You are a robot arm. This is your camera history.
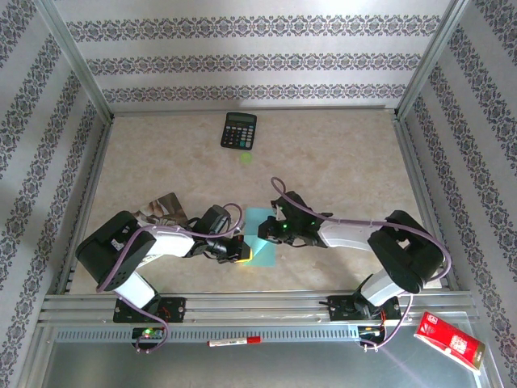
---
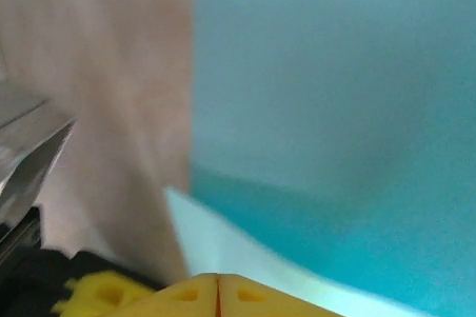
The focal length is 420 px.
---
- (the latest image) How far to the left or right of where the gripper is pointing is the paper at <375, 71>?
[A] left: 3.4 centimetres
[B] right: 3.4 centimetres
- [B] right: 3.4 centimetres
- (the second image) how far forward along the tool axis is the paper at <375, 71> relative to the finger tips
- 1.9 centimetres
